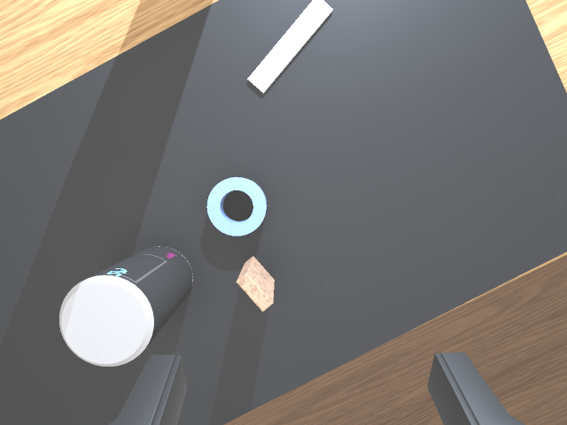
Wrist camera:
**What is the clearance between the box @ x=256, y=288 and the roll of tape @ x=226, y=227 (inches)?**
1.0 inches

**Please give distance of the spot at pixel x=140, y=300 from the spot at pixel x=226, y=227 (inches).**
4.6 inches

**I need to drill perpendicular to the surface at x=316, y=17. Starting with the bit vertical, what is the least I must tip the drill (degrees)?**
0°

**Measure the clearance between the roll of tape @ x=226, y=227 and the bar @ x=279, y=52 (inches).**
3.4 inches

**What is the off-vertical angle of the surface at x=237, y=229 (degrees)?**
90°

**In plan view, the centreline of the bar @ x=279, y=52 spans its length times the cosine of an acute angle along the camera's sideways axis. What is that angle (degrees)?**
49°

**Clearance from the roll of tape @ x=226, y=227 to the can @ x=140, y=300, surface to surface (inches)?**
1.9 inches

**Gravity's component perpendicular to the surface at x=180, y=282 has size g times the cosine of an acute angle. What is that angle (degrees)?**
90°

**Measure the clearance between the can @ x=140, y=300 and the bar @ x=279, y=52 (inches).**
7.1 inches

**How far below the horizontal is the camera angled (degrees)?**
85°

